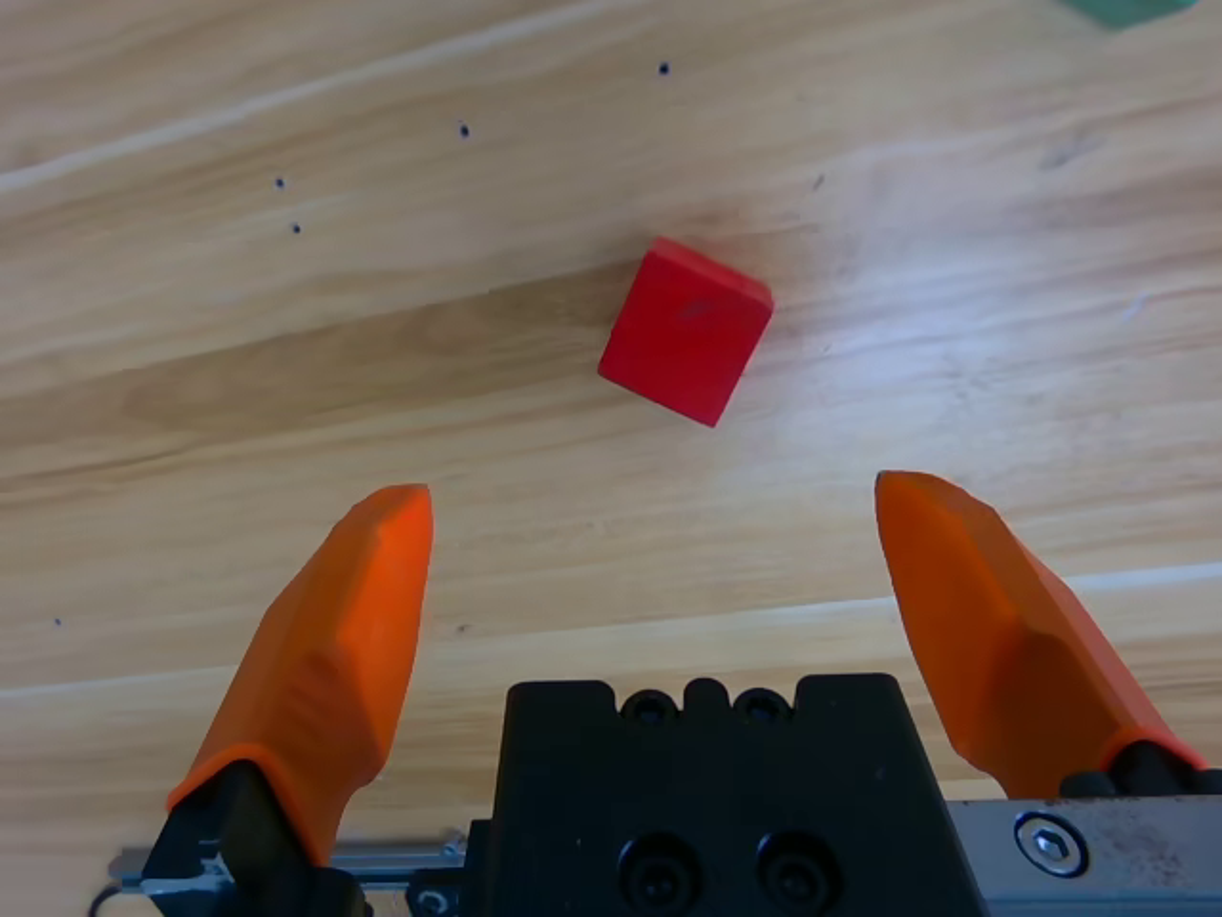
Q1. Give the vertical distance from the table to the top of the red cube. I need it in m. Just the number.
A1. 0.042

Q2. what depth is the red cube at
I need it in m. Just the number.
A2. 0.215

